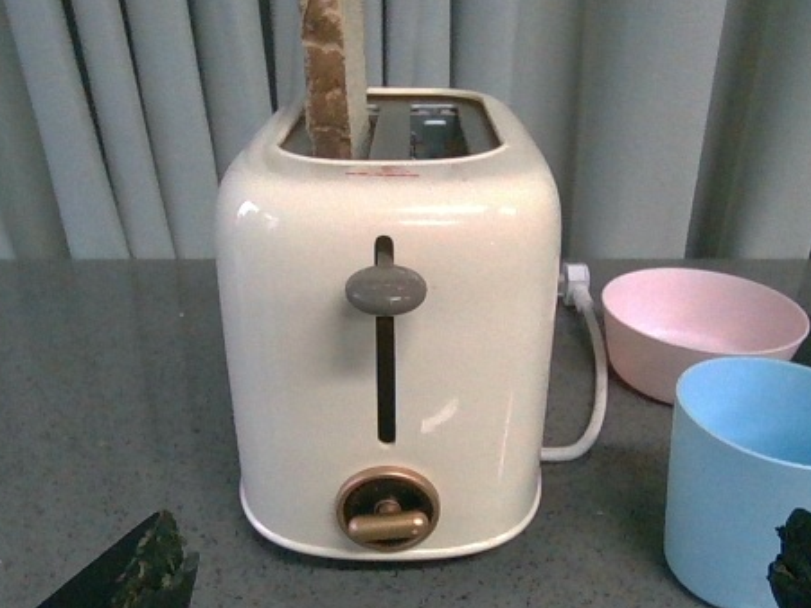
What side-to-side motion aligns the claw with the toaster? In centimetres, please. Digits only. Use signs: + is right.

-1.5

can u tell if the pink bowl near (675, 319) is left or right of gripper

right

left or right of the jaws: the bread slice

left

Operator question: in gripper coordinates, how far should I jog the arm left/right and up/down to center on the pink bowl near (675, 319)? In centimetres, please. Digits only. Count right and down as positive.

17.3, 14.4

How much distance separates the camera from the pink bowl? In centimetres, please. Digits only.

48.2

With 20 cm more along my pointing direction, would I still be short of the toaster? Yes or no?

no

